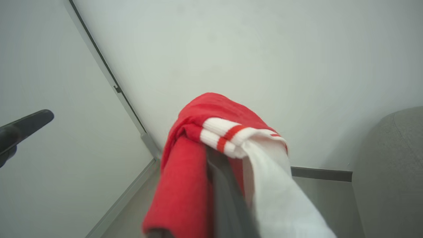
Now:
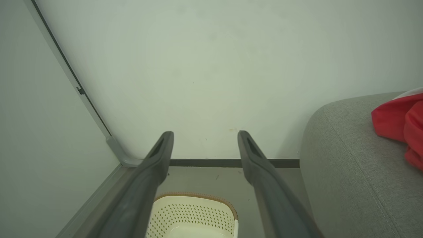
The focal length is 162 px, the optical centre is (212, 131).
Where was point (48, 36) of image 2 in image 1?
[87, 37]
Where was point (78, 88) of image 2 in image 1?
[115, 86]
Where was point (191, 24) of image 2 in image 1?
[226, 14]
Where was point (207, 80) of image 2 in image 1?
[242, 78]
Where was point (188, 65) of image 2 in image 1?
[222, 62]
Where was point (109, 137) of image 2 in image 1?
[143, 134]
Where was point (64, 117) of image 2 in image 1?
[103, 115]
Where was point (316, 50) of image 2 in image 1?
[388, 38]
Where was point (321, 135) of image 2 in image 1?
[393, 154]
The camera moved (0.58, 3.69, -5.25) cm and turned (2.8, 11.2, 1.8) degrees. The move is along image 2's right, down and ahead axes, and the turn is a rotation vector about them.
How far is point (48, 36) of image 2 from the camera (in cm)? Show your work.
In image 1: (87, 37)
Lens distortion: too large to triangulate
Depth by eye ~ 60.3 cm
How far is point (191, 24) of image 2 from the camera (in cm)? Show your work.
In image 1: (226, 14)
Lens distortion: small
With the camera's turn undone = (226, 14) rotated by (-2.8, -11.2, -1.8) degrees = (191, 25)
Parallax in y = 25 - 24 = 1 px, too small to triangulate
Depth by eye ~ 49.1 cm
